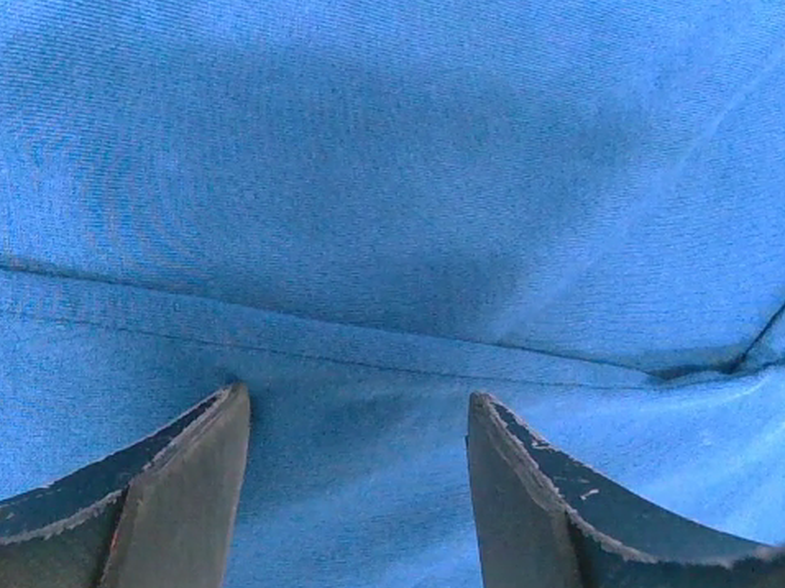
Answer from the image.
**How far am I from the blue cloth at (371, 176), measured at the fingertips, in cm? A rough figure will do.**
5

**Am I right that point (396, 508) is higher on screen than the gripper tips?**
no

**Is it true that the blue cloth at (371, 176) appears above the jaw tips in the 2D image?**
yes

